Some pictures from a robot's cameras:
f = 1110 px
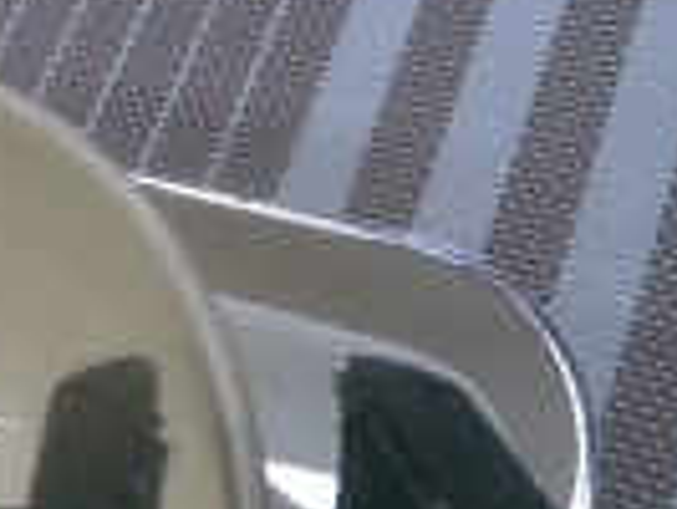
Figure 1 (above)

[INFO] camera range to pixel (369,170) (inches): 7.1
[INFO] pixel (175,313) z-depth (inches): 3.2
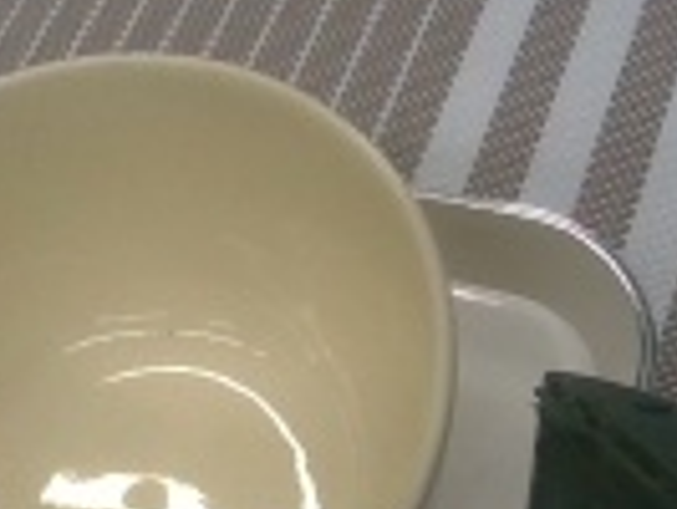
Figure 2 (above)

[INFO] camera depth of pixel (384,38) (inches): 10.8
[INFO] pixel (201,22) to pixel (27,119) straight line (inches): 4.2
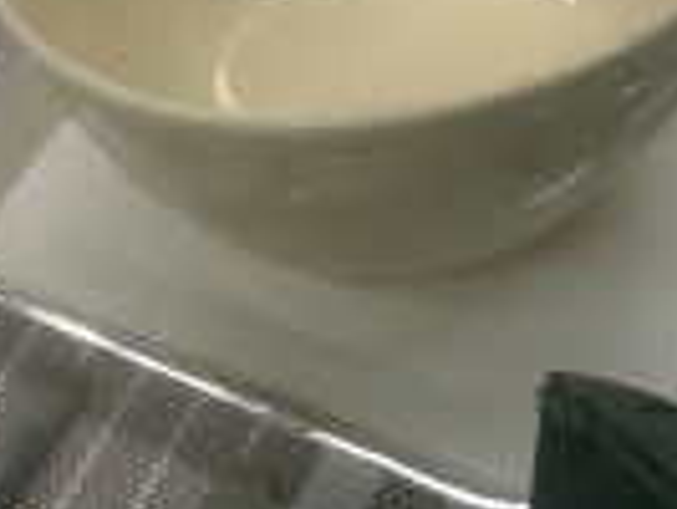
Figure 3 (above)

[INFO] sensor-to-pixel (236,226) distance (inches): 6.6
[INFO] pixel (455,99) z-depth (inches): 5.4
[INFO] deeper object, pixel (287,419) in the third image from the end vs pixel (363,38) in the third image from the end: pixel (363,38) in the third image from the end
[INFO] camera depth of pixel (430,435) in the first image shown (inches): 3.5
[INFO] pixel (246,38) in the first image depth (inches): 7.8
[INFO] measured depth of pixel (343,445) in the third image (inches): 6.7
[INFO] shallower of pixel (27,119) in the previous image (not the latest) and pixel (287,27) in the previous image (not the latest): pixel (27,119) in the previous image (not the latest)
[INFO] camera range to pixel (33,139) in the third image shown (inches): 9.0
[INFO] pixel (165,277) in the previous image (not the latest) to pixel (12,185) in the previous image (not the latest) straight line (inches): 1.3
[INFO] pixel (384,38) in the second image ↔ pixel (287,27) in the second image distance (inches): 1.0
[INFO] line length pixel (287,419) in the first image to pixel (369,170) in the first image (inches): 1.7
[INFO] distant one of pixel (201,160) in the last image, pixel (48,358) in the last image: pixel (48,358) in the last image
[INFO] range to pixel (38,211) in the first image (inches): 4.7
